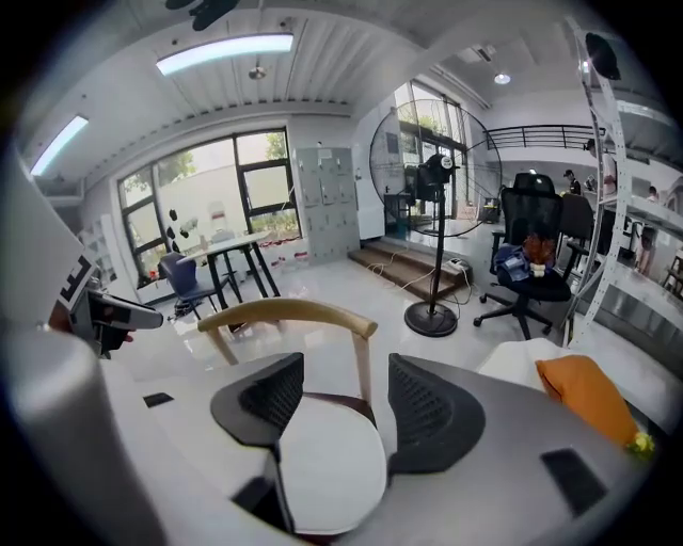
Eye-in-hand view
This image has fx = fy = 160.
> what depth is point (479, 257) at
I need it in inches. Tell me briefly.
In camera coordinates, point (479, 257) has a depth of 59.4 in.
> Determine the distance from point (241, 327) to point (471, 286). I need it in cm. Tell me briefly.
Taking depth into account, point (241, 327) and point (471, 286) are 251.6 cm apart.
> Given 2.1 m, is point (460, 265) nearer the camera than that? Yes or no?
Yes
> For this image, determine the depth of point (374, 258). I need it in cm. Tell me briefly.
Point (374, 258) has a depth from the camera of 257.1 cm.
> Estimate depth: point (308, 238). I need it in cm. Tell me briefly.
Point (308, 238) sits 273.1 cm from the camera.
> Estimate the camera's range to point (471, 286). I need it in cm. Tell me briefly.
Point (471, 286) is at a depth of 158.9 cm.
